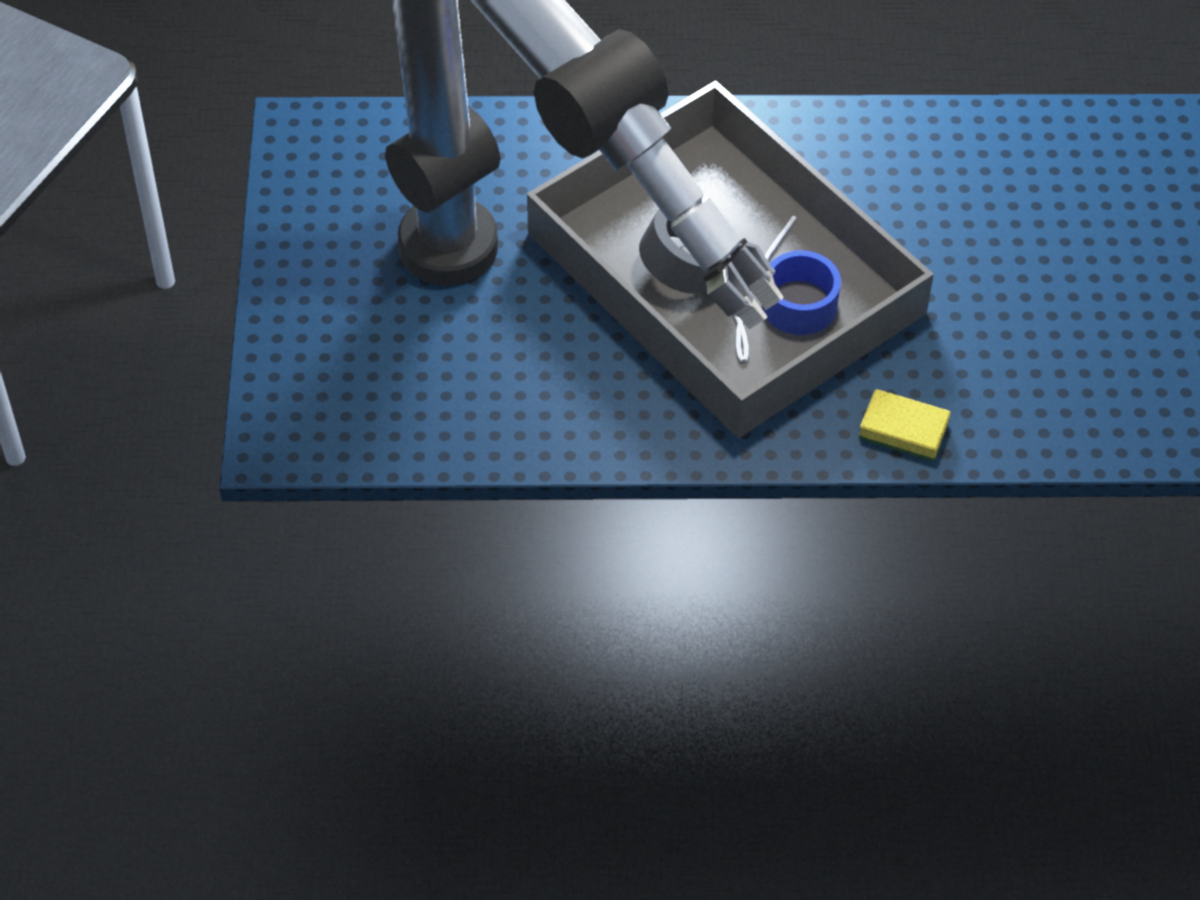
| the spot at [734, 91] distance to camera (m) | 4.24 |
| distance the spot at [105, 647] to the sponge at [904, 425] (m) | 1.23 |
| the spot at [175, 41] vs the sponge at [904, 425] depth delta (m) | 1.26 |
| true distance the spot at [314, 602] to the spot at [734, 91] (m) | 1.16 |
